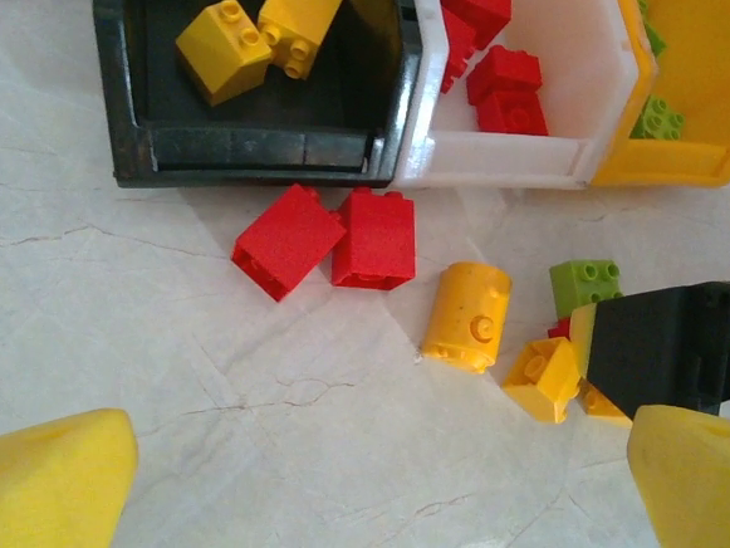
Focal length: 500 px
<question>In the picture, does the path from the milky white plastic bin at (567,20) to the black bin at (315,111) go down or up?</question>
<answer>down</answer>
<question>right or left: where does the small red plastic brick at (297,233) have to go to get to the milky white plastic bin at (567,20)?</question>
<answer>right</answer>
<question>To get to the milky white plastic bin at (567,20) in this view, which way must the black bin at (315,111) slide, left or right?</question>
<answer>right</answer>
